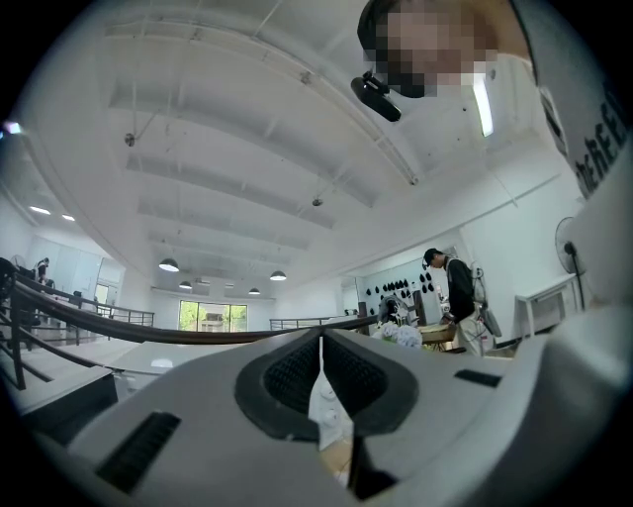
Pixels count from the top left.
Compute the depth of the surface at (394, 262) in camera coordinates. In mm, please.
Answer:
4301 mm
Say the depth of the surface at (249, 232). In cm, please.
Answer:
412.3 cm
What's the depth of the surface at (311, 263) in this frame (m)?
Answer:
4.946 m
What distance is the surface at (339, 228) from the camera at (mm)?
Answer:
4294 mm
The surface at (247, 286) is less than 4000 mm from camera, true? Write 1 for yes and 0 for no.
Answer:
0
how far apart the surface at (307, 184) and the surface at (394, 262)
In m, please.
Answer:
3.385 m
